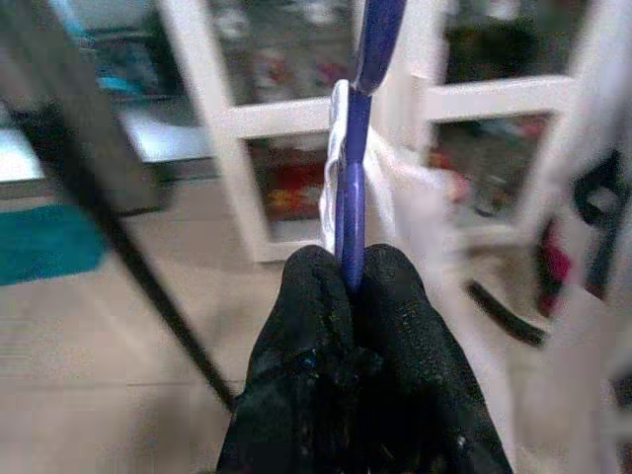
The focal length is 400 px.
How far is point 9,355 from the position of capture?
0.94 metres

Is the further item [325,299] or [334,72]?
[334,72]

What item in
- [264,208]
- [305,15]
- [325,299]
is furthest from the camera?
[264,208]

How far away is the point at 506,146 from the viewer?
801 millimetres

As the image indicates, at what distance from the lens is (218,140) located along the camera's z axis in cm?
76.5

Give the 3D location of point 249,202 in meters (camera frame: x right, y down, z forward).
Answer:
(-0.145, -0.064, 0.867)

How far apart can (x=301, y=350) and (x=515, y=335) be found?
921mm

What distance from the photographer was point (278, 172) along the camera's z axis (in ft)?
2.90

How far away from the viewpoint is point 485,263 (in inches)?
38.54

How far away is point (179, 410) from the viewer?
2.682 ft

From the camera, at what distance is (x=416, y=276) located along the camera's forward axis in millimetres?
82

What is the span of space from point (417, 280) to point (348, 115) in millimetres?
36

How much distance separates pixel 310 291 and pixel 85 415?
0.98m

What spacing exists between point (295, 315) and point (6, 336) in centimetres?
121.6

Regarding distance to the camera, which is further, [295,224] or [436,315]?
[295,224]

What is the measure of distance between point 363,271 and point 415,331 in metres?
0.02

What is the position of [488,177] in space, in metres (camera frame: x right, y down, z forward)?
(0.374, -0.121, 0.869)

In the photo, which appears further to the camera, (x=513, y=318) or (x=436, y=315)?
(x=513, y=318)

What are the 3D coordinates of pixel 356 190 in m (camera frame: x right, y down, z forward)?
(0.009, -0.010, 0.091)

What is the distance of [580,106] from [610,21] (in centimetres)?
13.6

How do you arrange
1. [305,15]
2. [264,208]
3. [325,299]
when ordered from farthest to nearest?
[264,208], [305,15], [325,299]

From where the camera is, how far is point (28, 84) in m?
0.92

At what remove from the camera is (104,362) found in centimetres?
90.1
